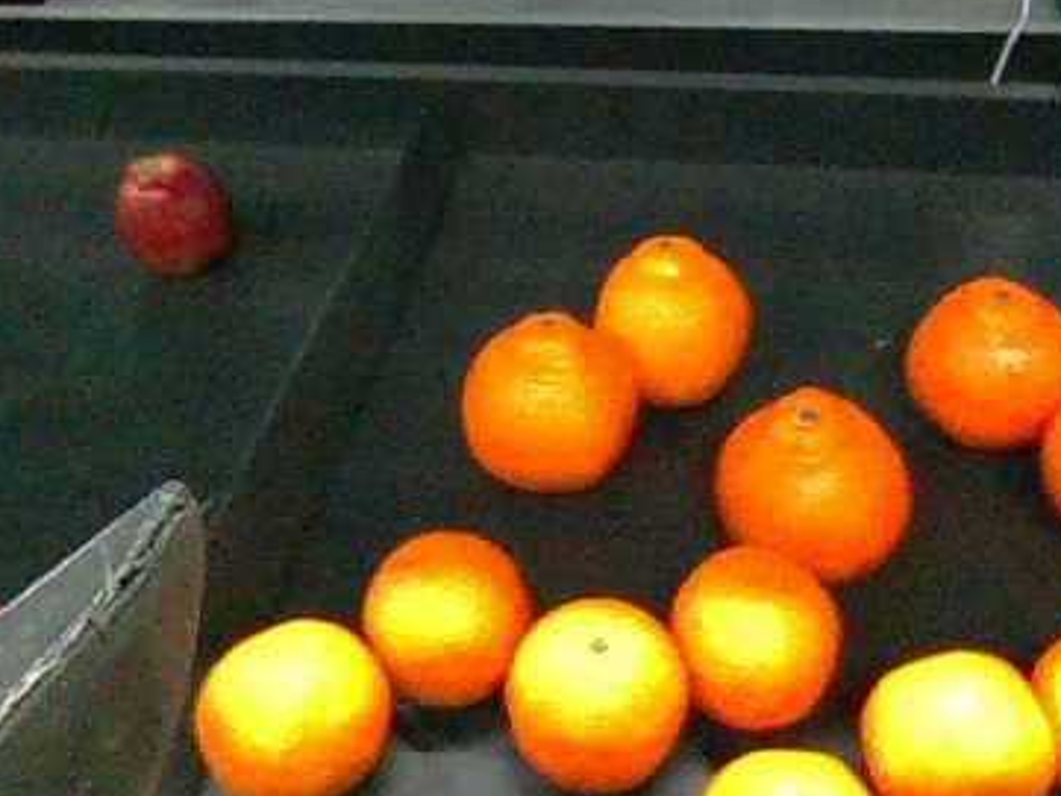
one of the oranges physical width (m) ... 0.08
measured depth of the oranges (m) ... 0.48
